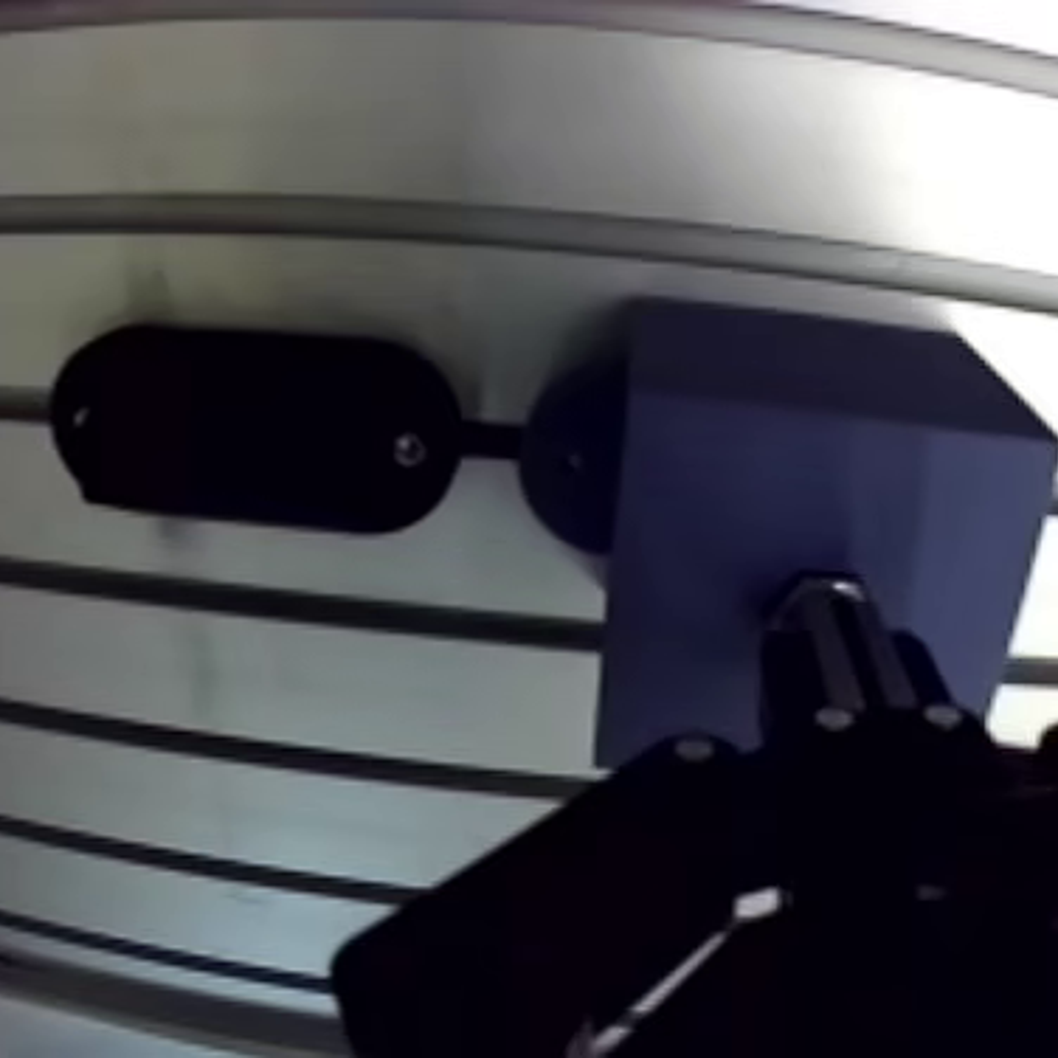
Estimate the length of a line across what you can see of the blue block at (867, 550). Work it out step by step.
Actual span ≈ 7.4 cm
Edges: (614, 531), (1032, 564)
Span in pixels = √((1032 - 614)² + (564 - 531)²) = 419 px
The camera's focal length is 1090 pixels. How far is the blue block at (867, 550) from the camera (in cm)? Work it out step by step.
Distance from the camera = focal length × actual span / span in pixels = 1090 × 7.4 / 419 = 19.3 cm
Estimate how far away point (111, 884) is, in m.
0.316
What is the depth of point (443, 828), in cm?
30.0
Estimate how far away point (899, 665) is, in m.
0.155
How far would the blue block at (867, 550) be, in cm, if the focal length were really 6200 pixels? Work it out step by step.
Distance from the camera = focal length × actual span / span in pixels = 6200 × 7.4 / 419 = 109.5 cm
